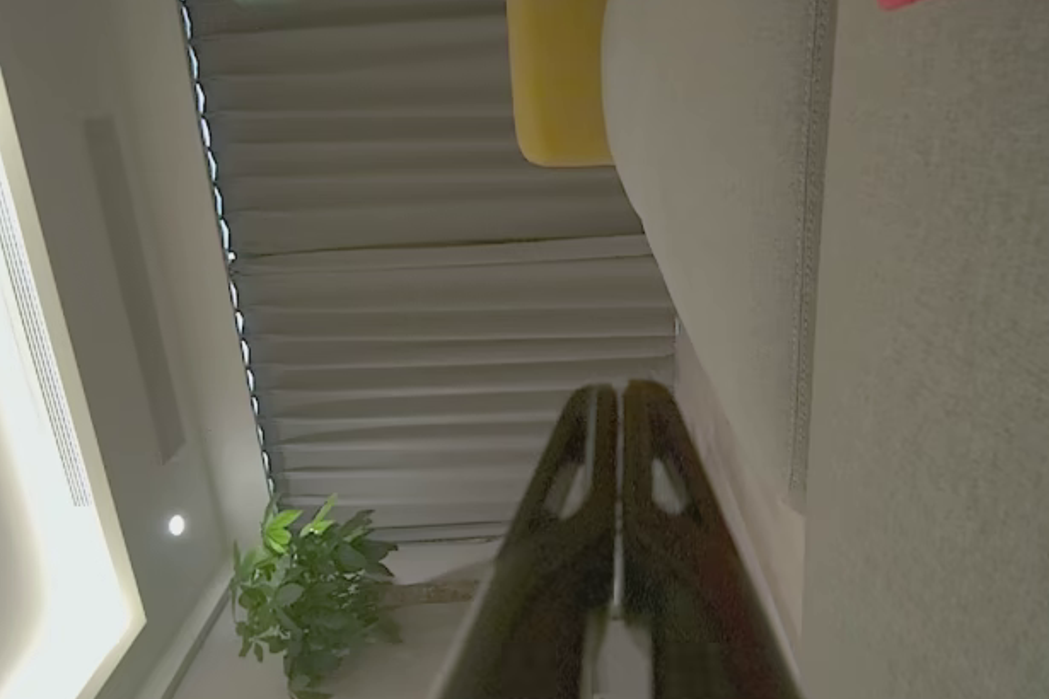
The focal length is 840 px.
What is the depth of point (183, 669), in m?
3.395
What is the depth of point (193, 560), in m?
3.840
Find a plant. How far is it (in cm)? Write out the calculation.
Location: (311, 578)
Opposite edges: (241, 650), (375, 539)
Apparent size = sqrt((375 - 241)**2 + (650 - 539)**2) = 174 px
Physical size ~ 69.3 cm
Distance = focal length * physical size / apparent size = 840 * 69.3 / 174 = 334.6 cm
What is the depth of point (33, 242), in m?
2.834
